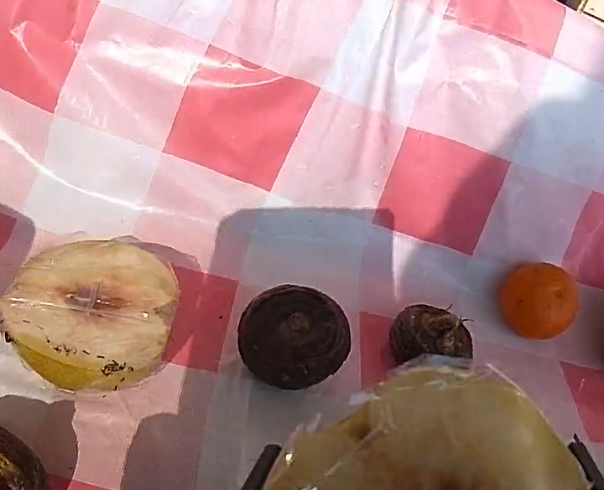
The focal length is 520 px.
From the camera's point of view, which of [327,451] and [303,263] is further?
[303,263]

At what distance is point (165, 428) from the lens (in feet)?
0.542

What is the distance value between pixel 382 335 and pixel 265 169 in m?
0.096

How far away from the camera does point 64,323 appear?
153mm

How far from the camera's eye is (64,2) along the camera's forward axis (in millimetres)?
200

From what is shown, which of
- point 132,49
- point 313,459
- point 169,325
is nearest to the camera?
point 313,459

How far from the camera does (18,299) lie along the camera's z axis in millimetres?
154

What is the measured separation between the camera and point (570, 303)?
245 millimetres

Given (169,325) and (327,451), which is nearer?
(327,451)

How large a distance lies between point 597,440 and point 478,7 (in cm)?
21.6

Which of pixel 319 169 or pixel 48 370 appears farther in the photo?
pixel 319 169

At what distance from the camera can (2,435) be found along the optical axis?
4.98 inches

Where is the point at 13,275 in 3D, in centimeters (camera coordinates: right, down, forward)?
(-12.9, 0.8, 20.4)

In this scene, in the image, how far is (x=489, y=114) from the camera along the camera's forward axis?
0.237m

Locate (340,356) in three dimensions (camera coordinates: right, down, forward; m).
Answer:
(0.014, 0.041, 0.187)

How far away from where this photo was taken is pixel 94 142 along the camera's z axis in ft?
0.752

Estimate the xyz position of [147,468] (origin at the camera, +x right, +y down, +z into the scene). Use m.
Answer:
(-0.053, 0.068, 0.151)

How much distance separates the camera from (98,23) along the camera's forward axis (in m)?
0.207

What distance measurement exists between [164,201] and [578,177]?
0.214 metres

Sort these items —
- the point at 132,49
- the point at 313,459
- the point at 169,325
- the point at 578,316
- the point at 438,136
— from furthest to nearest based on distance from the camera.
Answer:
the point at 578,316 > the point at 438,136 > the point at 132,49 > the point at 169,325 > the point at 313,459

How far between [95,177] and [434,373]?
0.195 m

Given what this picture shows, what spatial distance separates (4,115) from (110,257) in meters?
0.107
